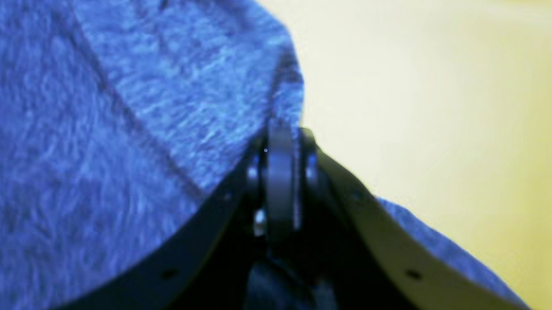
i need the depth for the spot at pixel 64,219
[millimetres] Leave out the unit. 140
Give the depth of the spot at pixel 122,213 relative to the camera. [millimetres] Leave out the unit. 137
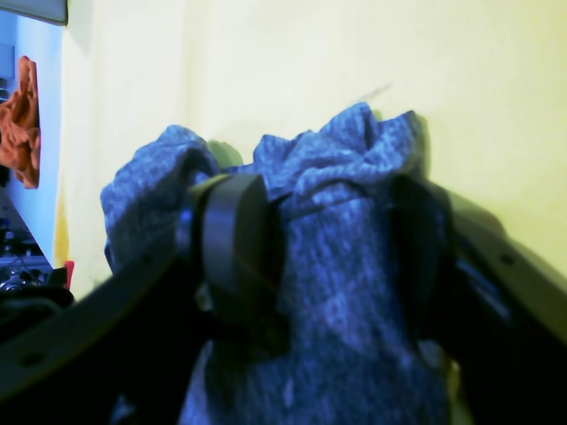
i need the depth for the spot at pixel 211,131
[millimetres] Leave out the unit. 223
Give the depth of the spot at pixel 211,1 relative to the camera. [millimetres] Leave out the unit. 220
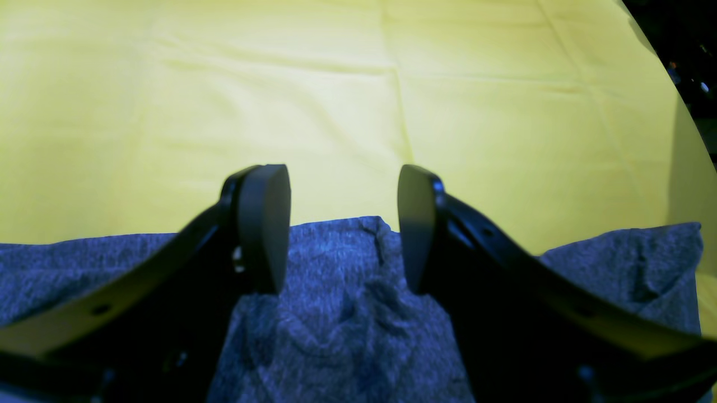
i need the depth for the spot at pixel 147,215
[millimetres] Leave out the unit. 213
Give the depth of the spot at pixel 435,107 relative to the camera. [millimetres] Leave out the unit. 291
